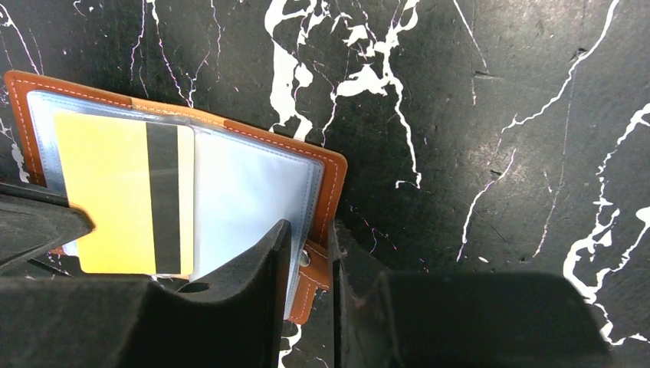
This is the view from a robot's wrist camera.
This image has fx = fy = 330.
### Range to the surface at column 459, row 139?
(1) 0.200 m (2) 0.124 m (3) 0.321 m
2

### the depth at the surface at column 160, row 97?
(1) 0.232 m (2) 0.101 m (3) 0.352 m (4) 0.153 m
4

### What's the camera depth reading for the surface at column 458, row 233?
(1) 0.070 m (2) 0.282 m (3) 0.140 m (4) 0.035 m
3

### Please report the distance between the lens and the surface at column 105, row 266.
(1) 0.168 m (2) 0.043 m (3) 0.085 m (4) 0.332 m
1

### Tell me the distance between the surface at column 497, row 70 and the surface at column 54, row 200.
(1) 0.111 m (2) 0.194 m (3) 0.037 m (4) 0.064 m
2

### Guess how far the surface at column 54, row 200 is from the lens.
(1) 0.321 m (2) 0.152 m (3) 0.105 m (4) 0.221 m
2

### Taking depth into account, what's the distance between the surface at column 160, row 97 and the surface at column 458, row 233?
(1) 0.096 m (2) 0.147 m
2

